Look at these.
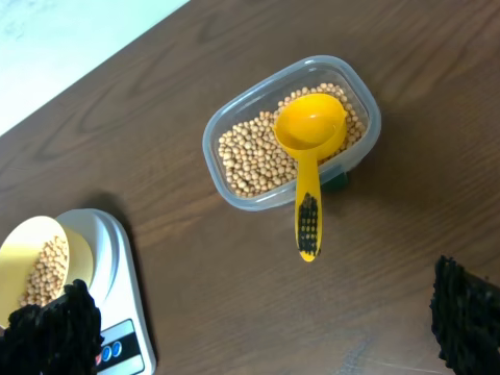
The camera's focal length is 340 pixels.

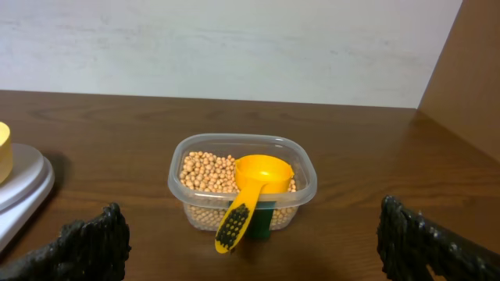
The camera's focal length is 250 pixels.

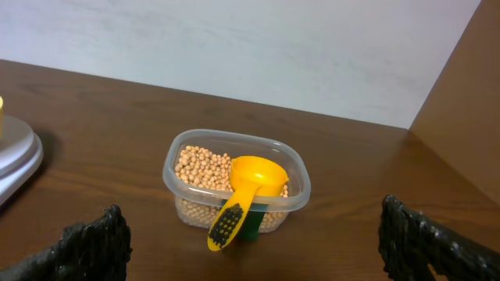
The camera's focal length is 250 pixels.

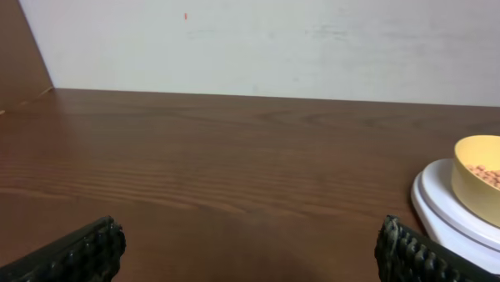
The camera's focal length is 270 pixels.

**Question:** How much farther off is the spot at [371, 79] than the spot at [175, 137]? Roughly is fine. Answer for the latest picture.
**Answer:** 11 centimeters

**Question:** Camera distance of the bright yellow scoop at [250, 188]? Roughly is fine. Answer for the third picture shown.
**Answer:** 25 centimeters

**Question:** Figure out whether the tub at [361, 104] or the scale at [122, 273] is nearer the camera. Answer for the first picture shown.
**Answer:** the tub

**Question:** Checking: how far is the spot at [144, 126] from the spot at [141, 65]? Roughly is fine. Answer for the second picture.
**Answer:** 16 centimeters

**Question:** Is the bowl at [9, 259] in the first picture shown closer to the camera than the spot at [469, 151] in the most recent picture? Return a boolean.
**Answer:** false

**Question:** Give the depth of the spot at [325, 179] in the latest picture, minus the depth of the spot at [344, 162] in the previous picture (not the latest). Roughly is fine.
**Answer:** -12 centimeters

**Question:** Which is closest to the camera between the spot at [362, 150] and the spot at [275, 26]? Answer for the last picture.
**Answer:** the spot at [362, 150]

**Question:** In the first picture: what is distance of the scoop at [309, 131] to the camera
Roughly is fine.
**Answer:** 32 centimeters

